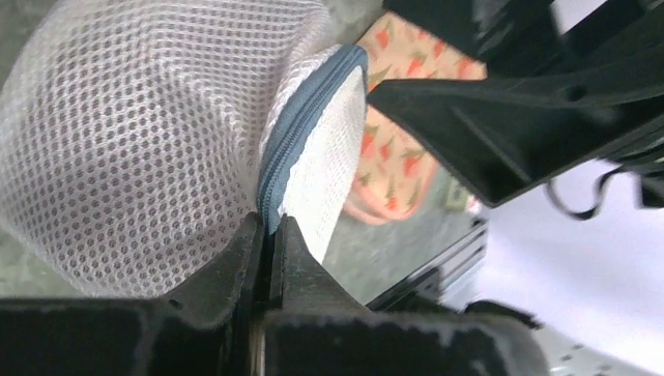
| the laundry bag near (x=136, y=124) camera range | 14 centimeters |
| straight-line distance the laundry bag near (x=136, y=124) to the surface at (x=549, y=168) | 17 centimeters |
| farther object (the surface at (x=292, y=259) | the surface at (x=261, y=124)) | The surface at (x=261, y=124) |
